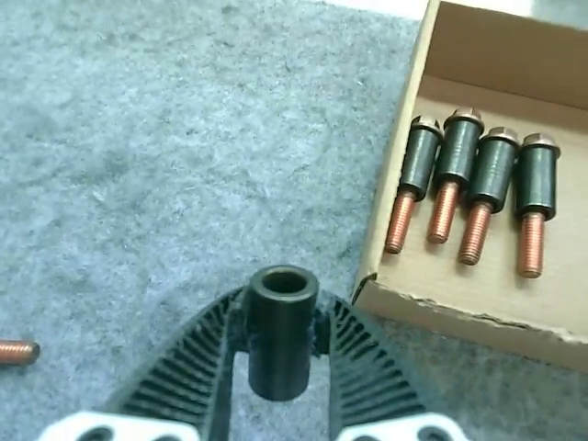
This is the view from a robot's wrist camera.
Question: The black sleeve at (280, 326), length end to end in cm?
Answer: 4.0 centimeters

Question: How far should the jaws open to grab the black sleeve at (280, 326) in cm?
Answer: 1.9 centimeters

Question: Depth check: which is nearer the camera, the box at (460, 317) or the black sleeve at (280, 326)?
Answer: the black sleeve

